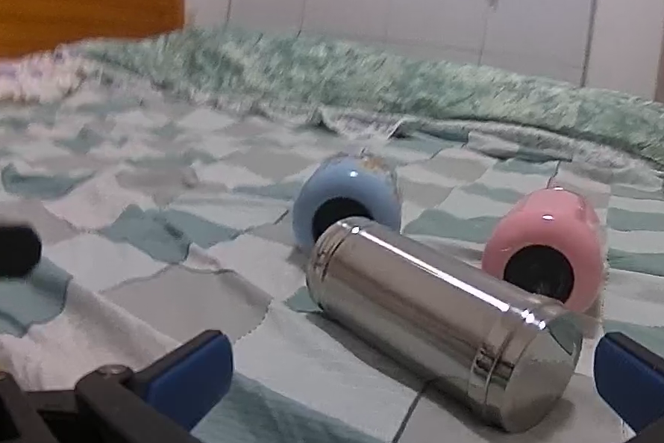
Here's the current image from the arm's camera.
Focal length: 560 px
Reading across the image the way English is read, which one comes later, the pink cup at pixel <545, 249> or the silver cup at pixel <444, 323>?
the pink cup

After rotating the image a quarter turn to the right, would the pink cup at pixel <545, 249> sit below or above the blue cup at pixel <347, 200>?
below

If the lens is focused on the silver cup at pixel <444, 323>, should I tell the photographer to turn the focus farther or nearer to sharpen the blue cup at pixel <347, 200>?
farther

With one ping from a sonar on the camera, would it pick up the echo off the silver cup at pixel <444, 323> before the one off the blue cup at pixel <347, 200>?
yes

